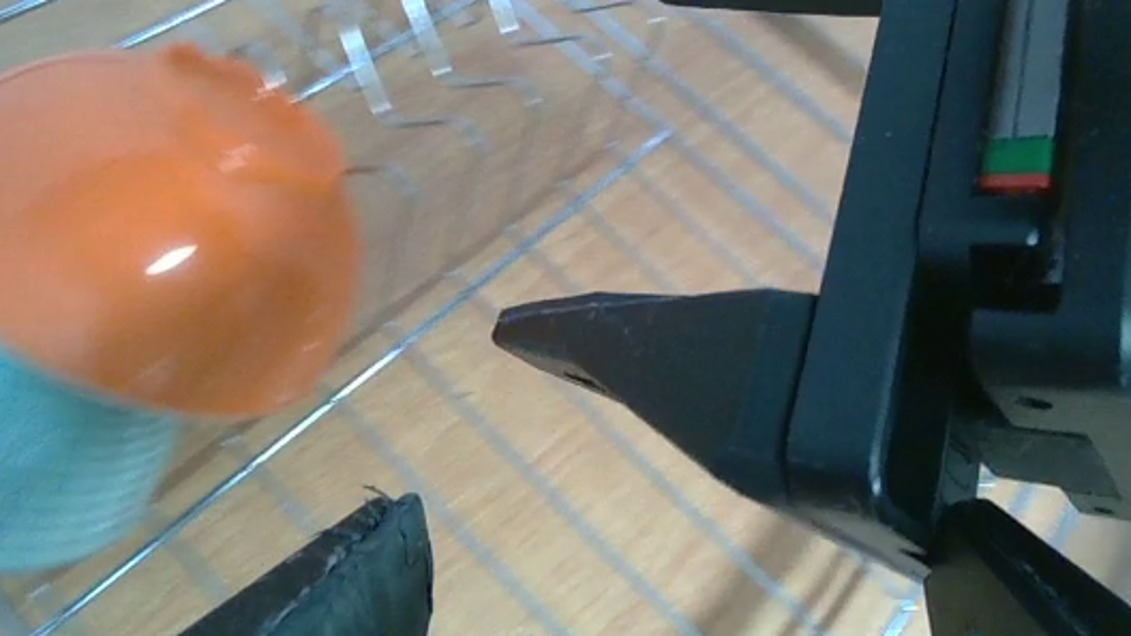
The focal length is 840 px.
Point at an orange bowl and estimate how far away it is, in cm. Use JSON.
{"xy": [176, 247], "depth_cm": 19.6}
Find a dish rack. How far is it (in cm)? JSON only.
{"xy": [553, 133], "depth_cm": 38.5}
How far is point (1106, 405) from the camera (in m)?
0.069
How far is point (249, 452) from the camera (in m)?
0.288
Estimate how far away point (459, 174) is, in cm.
36.3
